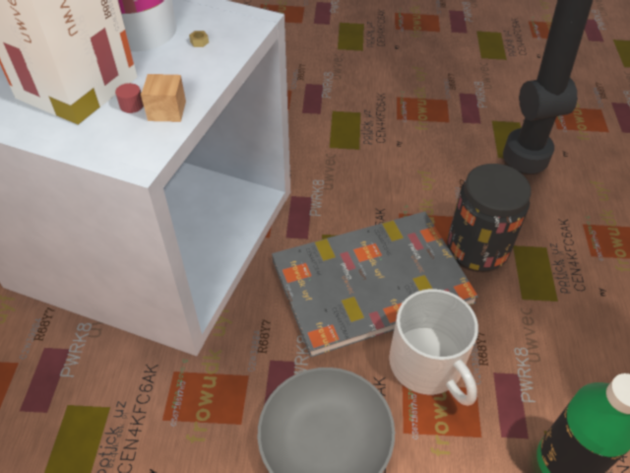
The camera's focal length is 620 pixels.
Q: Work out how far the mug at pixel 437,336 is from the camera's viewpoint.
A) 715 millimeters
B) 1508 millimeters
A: A) 715 millimeters
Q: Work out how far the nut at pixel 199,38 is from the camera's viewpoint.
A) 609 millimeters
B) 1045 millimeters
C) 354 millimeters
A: A) 609 millimeters
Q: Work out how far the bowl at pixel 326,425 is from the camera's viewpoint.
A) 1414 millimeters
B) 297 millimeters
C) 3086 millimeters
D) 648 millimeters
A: D) 648 millimeters
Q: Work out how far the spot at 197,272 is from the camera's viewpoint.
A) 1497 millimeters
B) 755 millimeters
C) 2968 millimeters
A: B) 755 millimeters
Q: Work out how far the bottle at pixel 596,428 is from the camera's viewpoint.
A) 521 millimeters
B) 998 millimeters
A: A) 521 millimeters
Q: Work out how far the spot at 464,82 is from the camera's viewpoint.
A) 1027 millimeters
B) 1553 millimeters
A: A) 1027 millimeters
